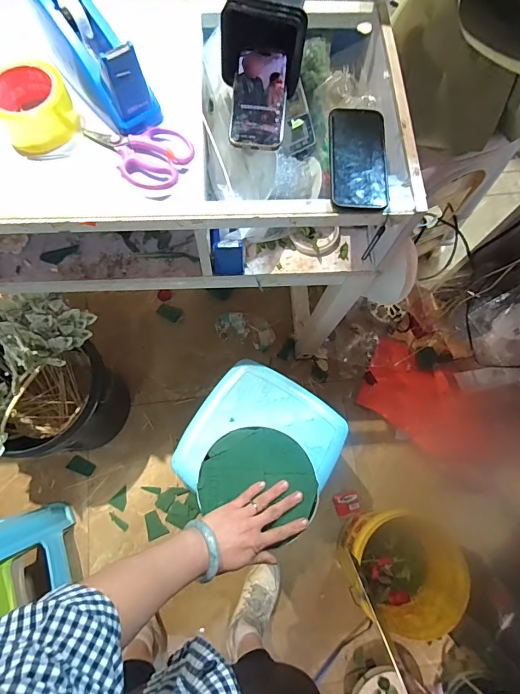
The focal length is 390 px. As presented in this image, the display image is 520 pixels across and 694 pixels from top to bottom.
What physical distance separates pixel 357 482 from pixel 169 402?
0.61 metres

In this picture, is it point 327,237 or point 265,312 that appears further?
point 265,312

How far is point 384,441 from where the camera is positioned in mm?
1196

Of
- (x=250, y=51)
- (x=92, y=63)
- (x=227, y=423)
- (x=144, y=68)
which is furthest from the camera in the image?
(x=227, y=423)

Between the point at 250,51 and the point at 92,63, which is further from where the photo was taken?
the point at 250,51

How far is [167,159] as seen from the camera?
51.5 cm

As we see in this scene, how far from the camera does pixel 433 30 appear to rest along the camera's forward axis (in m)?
0.66

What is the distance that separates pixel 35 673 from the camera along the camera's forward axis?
0.749 ft

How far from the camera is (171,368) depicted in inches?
49.50

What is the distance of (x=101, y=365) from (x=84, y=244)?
330 millimetres

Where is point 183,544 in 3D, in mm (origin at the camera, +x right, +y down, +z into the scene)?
(-87, 224, 444)

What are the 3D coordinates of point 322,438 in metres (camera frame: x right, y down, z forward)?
(0.122, 0.178, 0.760)

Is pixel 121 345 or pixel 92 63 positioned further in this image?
pixel 121 345

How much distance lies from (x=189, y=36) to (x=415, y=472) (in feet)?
3.89

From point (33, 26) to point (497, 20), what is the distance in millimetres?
657

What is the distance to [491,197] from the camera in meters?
1.50

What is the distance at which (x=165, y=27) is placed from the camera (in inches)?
24.22

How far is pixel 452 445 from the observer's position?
1.18 metres

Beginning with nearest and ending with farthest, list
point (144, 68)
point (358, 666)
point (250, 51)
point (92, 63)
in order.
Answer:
point (92, 63) → point (250, 51) → point (144, 68) → point (358, 666)

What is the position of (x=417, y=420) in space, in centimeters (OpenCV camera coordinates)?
(49.1, 22.7, 121.6)

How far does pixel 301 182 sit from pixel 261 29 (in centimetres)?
20.0

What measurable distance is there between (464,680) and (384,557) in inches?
13.52

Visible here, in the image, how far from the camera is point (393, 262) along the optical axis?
2.219ft
